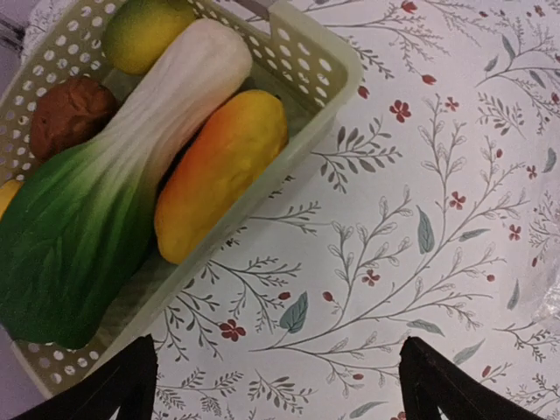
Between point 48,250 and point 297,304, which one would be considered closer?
point 48,250

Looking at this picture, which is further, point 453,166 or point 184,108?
point 453,166

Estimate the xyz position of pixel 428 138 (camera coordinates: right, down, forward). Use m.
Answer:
(0.112, -0.050, 0.198)

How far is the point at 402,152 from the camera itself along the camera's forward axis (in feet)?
0.658

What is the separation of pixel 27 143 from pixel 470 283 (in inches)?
15.43

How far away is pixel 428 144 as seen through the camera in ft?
0.650

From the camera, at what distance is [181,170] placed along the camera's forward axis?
0.161 meters

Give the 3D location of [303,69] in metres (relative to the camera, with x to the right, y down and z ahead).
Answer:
(0.015, -0.080, 0.163)

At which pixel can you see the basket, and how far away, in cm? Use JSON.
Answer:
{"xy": [323, 66], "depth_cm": 14.1}

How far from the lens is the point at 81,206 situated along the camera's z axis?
139mm

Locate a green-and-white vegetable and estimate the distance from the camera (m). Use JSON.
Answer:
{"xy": [114, 175], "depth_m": 0.144}

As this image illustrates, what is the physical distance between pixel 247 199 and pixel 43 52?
0.204 metres

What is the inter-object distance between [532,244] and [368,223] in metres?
0.150

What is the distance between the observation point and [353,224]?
0.203 m

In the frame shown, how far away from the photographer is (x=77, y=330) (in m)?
0.157

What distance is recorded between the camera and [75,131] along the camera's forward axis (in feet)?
0.600

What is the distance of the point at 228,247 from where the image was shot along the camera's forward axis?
8.36 inches

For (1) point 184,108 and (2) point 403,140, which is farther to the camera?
(2) point 403,140

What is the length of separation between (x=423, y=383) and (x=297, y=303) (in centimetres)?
13.5
